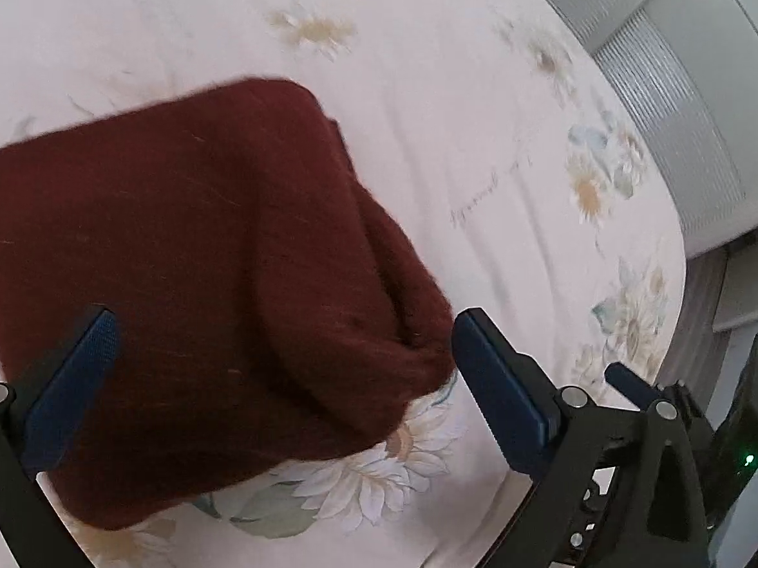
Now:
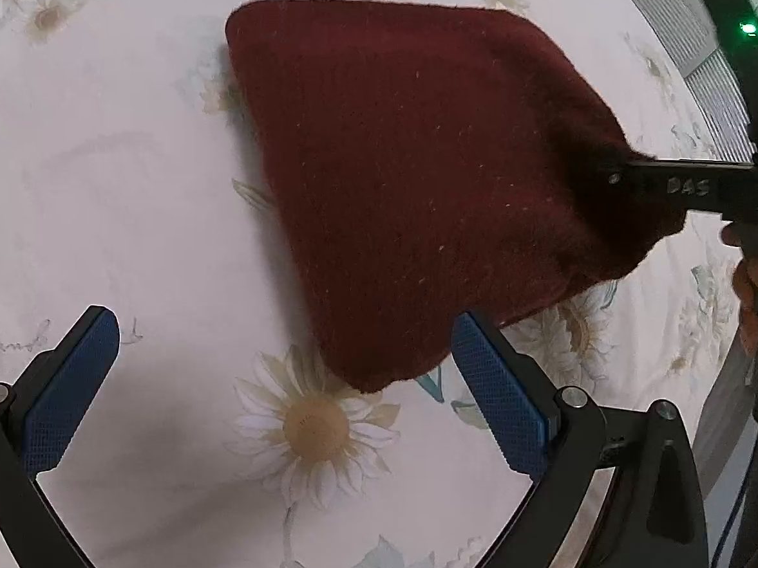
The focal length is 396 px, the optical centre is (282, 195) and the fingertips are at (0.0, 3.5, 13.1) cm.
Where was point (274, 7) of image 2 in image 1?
out of view
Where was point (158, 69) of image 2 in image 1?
out of view
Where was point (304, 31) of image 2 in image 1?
[13, 190]
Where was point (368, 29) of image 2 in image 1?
[71, 169]
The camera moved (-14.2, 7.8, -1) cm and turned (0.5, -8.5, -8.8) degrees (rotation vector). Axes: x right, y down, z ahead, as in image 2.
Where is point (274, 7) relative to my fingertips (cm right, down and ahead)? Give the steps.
In image 1: out of view, so can't triangulate
Estimated depth ≈ 24.6 cm
Right of the camera ≈ -0.6 cm
Down from the camera ≈ -12.7 cm
Offset = (right, down, depth) - fingertips = (-0.6, -12.7, 24.6) - (0.0, 3.5, 13.1) = (-0.6, -16.2, 11.5) cm
Would closing now pinch that exact spot? no
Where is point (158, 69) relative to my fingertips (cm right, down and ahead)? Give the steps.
In image 1: out of view, so can't triangulate
Estimated depth ≈ 26.3 cm
Right of the camera ≈ -8.9 cm
Down from the camera ≈ -9.0 cm
Offset = (right, down, depth) - fingertips = (-8.9, -9.0, 26.3) - (0.0, 3.5, 13.1) = (-8.9, -12.5, 13.2) cm
Would closing now pinch that exact spot? no
